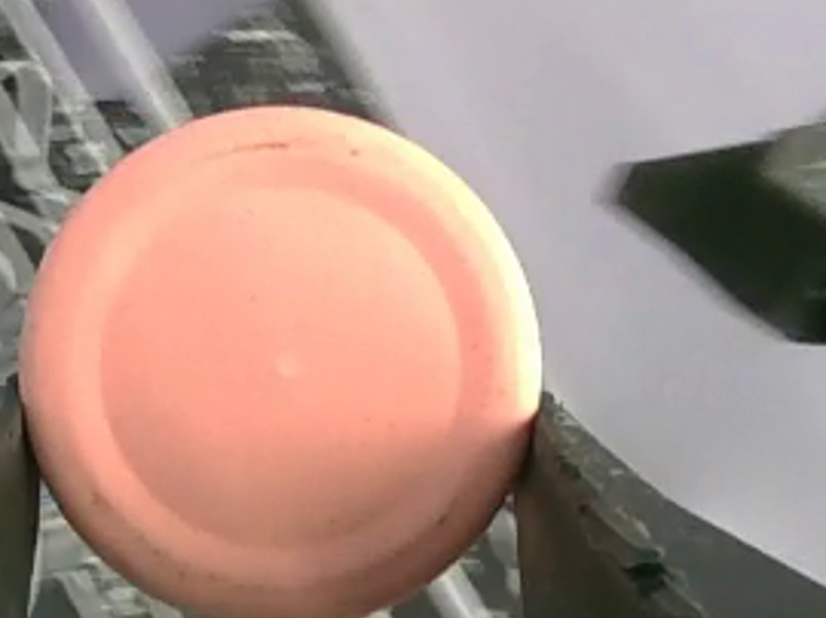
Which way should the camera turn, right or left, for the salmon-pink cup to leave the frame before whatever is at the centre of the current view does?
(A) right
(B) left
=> (A) right
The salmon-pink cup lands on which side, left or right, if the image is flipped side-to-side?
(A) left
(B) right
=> (B) right
